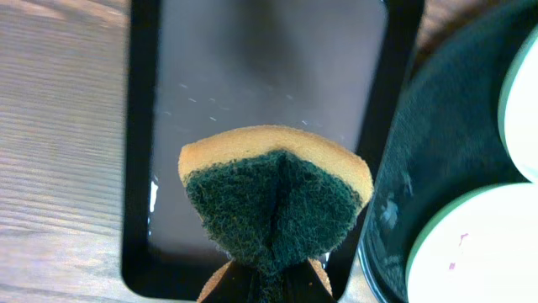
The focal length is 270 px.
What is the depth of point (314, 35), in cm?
21.4
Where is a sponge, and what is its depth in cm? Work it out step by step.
Pixel: (279, 186)
Endpoints: (212, 239), (342, 147)
Size in pixels = √((342 - 212)² + (239 - 147)²) = 159 px
Actual size ≈ 4.5 cm
Distance = focal length × actual size / size in pixels = 270 × 4.5 / 159 = 7.6 cm
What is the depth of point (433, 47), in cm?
22.5
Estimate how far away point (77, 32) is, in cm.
20.2
